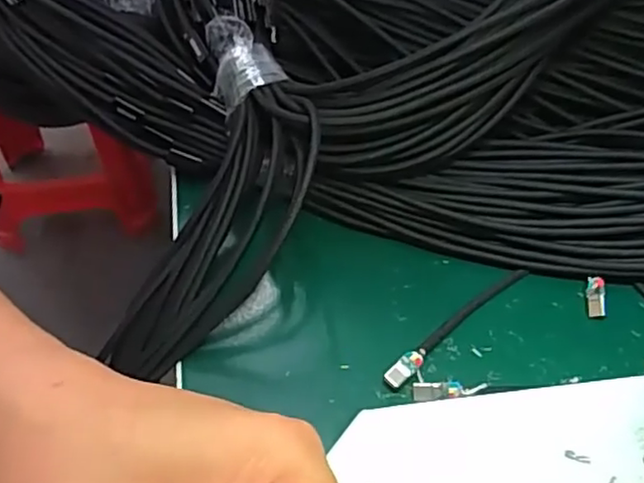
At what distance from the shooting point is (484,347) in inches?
11.62

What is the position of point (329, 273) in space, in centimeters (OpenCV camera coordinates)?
(0.4, 1.6, 32.6)

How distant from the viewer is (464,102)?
0.300m

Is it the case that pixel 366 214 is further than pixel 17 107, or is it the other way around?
pixel 17 107

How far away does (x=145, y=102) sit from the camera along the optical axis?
0.351 meters

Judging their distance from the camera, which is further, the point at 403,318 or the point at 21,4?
the point at 21,4

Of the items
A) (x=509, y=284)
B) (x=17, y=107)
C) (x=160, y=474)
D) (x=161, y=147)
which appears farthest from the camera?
(x=17, y=107)

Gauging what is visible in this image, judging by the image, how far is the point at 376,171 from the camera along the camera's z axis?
31.5 cm

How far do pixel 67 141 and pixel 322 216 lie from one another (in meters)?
1.412

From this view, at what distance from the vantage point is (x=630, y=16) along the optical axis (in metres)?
0.335

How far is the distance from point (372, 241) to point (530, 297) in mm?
83

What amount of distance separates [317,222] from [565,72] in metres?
0.159

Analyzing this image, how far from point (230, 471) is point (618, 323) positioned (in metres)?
0.224

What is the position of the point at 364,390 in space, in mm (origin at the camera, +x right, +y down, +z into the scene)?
(18, 64, 279)

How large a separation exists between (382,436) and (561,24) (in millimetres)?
203

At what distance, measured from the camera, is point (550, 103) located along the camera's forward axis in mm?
370

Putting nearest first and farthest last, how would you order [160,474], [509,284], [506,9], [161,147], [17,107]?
[160,474] → [506,9] → [509,284] → [161,147] → [17,107]

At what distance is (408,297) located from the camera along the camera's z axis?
1.028 ft

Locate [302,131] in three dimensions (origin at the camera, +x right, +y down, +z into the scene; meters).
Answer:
(-0.009, -0.052, 0.307)

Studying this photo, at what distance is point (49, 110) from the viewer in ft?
1.438

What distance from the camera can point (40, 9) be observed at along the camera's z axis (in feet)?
1.177

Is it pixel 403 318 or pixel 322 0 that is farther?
pixel 322 0

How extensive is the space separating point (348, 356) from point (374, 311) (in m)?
0.027
